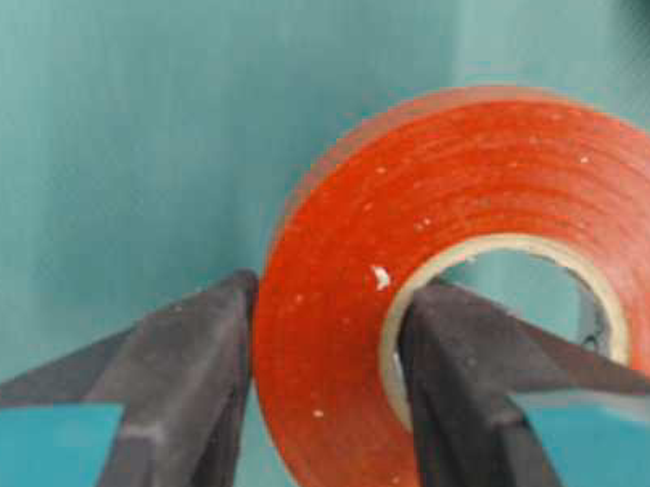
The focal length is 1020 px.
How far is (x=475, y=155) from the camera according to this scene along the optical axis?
12.9 cm

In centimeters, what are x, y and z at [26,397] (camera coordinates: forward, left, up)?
(10.2, 3.0, -1.6)

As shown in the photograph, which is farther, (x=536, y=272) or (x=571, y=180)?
(x=536, y=272)

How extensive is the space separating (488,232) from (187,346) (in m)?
0.04

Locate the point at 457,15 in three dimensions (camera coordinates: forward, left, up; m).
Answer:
(0.193, -0.025, 0.043)

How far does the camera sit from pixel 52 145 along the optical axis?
0.616 feet

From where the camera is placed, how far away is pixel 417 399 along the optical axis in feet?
0.42

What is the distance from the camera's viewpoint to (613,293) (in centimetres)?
13.2

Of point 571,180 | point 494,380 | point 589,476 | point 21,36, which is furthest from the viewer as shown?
point 21,36

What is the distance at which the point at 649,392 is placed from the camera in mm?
100

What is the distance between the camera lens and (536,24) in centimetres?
19.5

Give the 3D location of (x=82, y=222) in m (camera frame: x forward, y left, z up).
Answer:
(0.190, 0.045, 0.004)

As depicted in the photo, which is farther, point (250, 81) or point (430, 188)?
point (250, 81)

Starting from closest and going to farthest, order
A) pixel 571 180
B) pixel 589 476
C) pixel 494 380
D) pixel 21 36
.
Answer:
pixel 589 476 → pixel 494 380 → pixel 571 180 → pixel 21 36

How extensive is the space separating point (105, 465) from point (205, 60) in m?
0.12

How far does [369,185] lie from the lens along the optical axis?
0.13 meters

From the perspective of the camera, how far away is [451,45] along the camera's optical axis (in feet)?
0.64

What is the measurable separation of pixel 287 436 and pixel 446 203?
0.04 metres

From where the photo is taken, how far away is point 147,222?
0.19 meters

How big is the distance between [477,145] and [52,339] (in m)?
0.10

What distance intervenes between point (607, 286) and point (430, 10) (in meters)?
0.08

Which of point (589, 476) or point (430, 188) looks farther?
point (430, 188)

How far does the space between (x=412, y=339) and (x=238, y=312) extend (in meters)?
0.03
